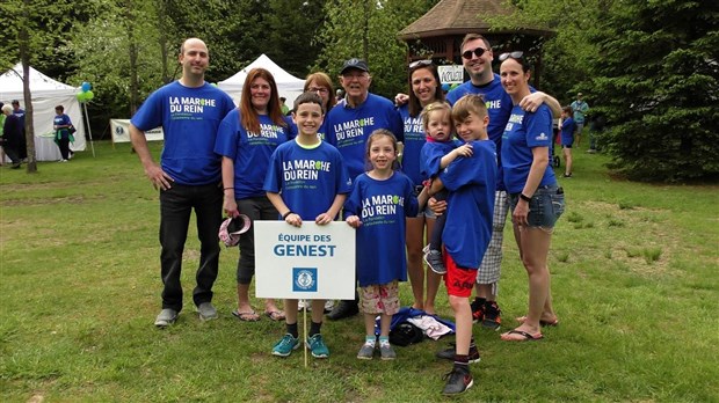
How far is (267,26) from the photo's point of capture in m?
39.0

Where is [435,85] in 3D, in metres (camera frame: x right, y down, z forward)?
(0.52, -0.80, 3.95)

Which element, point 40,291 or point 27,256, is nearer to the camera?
point 40,291

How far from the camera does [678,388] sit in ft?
10.7

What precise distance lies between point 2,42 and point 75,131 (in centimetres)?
607

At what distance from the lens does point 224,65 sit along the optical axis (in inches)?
1073

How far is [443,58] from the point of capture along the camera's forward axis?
18609 mm

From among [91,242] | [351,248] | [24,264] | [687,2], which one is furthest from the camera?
[687,2]

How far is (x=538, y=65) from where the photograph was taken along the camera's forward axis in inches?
736

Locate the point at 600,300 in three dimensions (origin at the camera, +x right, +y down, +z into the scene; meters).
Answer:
(2.03, 0.84, 4.87)

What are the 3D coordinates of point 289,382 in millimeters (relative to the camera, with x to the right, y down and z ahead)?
(-419, 1083, 3439)

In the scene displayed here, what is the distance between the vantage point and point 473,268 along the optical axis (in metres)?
3.36

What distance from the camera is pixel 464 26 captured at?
17.6 meters

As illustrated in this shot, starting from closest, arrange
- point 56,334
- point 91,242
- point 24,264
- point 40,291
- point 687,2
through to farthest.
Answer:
point 56,334, point 40,291, point 24,264, point 91,242, point 687,2

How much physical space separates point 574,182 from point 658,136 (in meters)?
1.87

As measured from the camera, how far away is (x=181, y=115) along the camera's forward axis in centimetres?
418

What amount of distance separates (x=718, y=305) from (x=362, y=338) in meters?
2.95

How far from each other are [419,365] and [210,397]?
1294mm

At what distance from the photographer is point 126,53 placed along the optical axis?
23.1 meters

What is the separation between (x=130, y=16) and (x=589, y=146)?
15246 mm

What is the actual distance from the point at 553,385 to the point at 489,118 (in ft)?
5.95

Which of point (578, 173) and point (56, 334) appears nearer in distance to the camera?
point (56, 334)

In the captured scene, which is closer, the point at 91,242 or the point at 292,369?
the point at 292,369
